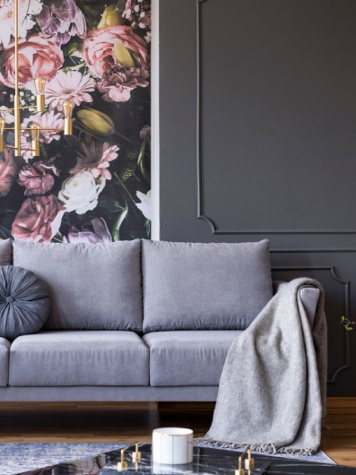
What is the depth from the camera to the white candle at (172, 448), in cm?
204.3
